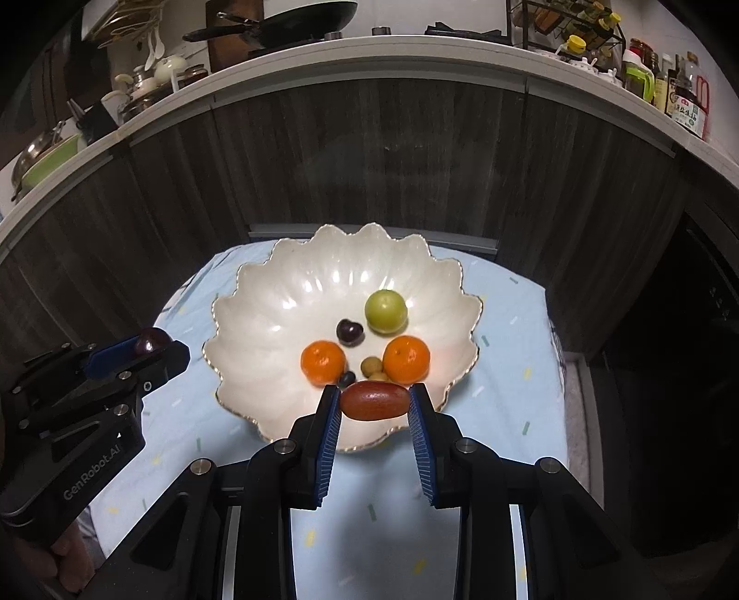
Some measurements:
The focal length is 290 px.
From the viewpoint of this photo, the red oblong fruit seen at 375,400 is 0.112 m away.
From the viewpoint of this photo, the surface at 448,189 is 0.478 m away.
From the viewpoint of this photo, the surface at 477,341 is 0.317 m away.
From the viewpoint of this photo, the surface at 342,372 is 0.277 m away.
